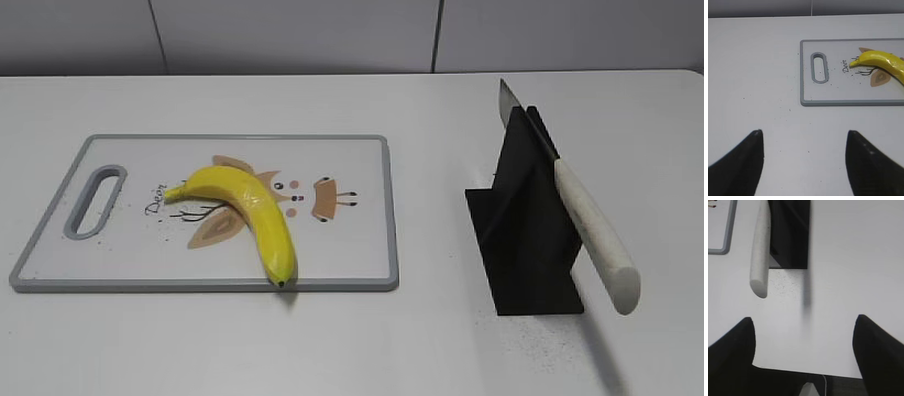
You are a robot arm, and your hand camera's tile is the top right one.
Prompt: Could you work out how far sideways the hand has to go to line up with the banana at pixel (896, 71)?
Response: Roughly 20.8 cm to the right for the banana at pixel (896, 71).

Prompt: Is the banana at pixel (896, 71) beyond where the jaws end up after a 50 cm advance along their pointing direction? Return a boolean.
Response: false

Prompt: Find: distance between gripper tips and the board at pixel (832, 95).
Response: Around 32.1 cm to the board at pixel (832, 95).

